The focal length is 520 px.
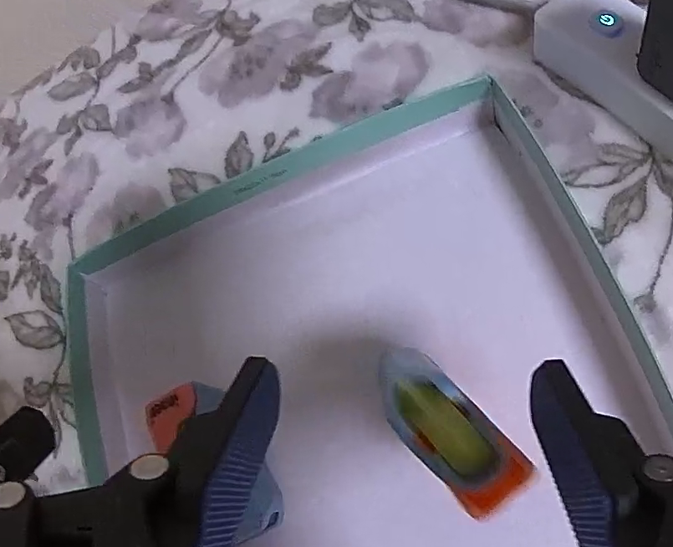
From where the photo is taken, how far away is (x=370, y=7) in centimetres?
27.6

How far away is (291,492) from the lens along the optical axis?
195mm

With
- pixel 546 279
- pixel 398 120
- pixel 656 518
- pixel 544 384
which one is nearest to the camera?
pixel 656 518

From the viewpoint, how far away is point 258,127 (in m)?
0.269

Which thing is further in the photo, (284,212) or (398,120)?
(284,212)

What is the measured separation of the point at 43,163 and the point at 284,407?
0.257 metres

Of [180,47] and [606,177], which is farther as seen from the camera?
[180,47]

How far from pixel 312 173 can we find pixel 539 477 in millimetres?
160

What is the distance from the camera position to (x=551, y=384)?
0.315 ft

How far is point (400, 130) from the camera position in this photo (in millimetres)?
221

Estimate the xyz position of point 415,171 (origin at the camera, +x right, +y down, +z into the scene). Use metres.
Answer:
(0.035, -0.046, 0.228)

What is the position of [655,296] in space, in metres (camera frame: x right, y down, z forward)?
(0.128, 0.012, 0.179)

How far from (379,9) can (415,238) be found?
15.2cm

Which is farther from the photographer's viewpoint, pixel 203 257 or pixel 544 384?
pixel 203 257

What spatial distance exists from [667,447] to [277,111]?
245mm

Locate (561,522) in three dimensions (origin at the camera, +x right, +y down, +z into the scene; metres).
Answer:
(0.079, 0.094, 0.161)

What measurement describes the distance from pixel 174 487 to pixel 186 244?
7.15 inches

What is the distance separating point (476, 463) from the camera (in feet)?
0.474

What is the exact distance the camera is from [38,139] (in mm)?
336

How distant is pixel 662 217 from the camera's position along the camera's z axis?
0.616 feet

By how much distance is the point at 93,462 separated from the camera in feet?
0.662

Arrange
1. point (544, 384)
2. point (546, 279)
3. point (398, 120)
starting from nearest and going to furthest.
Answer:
point (544, 384), point (546, 279), point (398, 120)

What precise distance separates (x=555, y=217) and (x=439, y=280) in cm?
5.5
